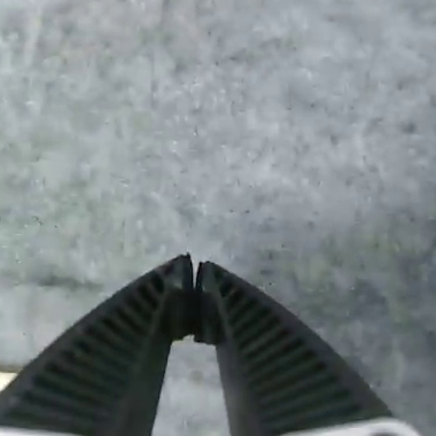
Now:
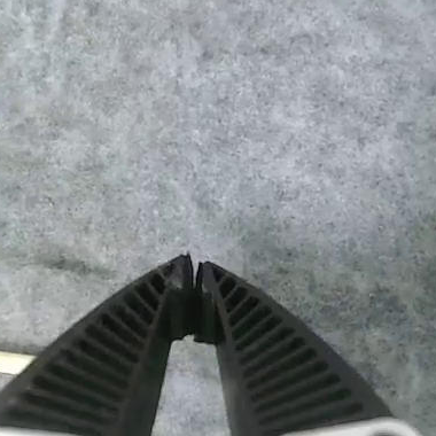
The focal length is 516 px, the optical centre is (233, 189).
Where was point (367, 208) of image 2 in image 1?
[344, 204]
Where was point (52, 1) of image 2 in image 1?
[28, 26]
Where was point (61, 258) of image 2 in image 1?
[52, 275]
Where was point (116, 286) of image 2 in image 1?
[107, 295]
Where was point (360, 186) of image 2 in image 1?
[336, 184]
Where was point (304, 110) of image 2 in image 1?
[277, 114]
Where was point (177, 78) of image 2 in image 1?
[152, 92]
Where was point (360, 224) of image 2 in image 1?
[338, 221]
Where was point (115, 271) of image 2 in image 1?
[104, 284]
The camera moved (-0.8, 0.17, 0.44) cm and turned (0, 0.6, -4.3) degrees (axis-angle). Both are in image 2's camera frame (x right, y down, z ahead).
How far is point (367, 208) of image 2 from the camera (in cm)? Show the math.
Same point in image 1: (344, 204)
Lens distortion: small
With the camera's turn undone = (344, 204) rotated by (0, -0.6, 4.3) degrees = (337, 212)
Shift in x = 337 - 367 = -30 px
Pixels from centre = 337 - 233 = 104 px
Depth = (focal length * move right - pixels from centre * move ahead) / shift = (516 * (-0.8) - 104 * 0.44) / (-30) = (-412.8 - 45.76) / (-30) = -458.56 / (-30) = 15.3 cm
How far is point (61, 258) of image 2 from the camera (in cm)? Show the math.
Same point in image 1: (52, 275)
Lens distortion: small
With the camera's turn undone = (52, 275) rotated by (0, -0.6, 4.3) degrees = (40, 261)
Shift in x = 40 - 61 = -21 px
Pixels from centre = 40 - 233 = -193 px
Depth = (focal length * move right - pixels from centre * move ahead) / shift = (516 * (-0.8) - (-193) * 0.44) / (-21) = (-412.8 - (-84.92)) / (-21) = -327.88 / (-21) = 15.6 cm
